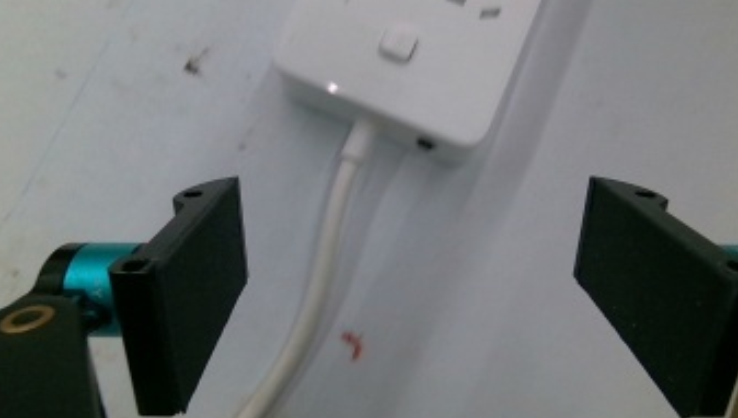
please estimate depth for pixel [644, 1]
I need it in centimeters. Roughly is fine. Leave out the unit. 21
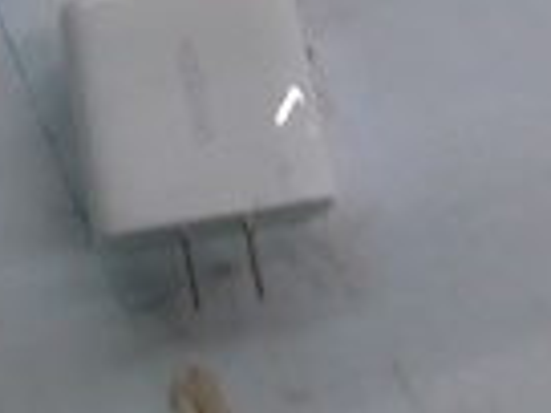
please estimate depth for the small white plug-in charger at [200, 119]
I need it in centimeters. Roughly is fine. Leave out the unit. 17
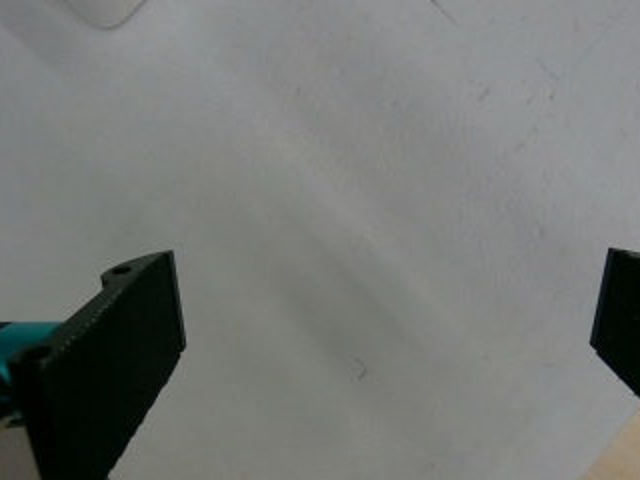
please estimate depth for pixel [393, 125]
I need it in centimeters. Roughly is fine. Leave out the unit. 18
